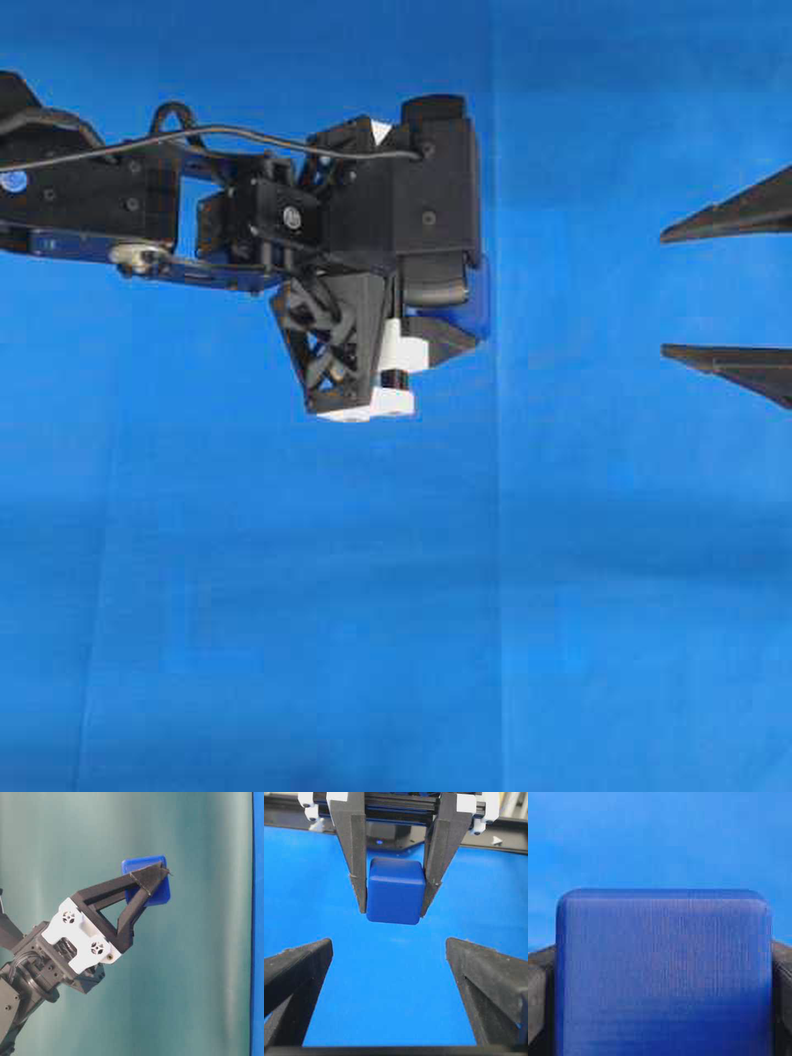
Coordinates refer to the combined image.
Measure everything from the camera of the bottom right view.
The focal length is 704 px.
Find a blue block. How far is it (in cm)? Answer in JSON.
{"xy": [664, 994], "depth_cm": 13.7}
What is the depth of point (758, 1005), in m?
0.137
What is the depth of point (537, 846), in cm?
38.2
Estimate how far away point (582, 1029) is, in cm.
13.6
